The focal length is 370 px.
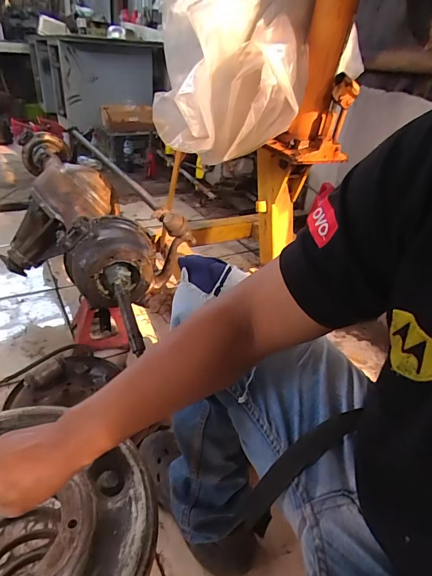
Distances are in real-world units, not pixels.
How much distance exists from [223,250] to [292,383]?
1.197 m

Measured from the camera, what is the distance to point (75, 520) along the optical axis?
0.363 m

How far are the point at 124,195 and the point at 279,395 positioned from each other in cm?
187.9

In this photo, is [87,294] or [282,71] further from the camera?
[87,294]

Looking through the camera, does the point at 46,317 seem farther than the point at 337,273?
Yes

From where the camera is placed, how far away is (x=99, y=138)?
2.398 metres

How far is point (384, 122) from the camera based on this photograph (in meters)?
1.331

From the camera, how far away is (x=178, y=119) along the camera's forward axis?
899 millimetres

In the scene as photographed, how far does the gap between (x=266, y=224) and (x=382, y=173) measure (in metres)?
0.833

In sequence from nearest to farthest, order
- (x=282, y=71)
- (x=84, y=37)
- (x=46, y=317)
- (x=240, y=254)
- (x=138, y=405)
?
1. (x=138, y=405)
2. (x=282, y=71)
3. (x=46, y=317)
4. (x=240, y=254)
5. (x=84, y=37)

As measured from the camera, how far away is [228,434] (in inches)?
21.96

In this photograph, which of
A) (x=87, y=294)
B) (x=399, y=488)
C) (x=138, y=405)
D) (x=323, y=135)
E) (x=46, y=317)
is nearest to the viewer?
(x=399, y=488)

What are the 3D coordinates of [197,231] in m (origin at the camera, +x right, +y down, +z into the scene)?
(-0.070, -0.210, 1.376)

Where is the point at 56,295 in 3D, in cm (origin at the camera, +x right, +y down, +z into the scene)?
(-54.7, 2.7, 125.1)

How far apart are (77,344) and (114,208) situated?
1.340ft

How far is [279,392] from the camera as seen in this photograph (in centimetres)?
43.8

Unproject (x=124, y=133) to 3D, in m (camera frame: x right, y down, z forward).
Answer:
(-0.620, -1.051, 2.489)

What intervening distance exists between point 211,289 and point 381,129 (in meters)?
1.188

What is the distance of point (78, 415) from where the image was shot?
354 millimetres

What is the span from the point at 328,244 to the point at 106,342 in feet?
2.705

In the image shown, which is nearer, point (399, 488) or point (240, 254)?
point (399, 488)

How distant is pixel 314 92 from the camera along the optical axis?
2.640ft

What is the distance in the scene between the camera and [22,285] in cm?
126.3
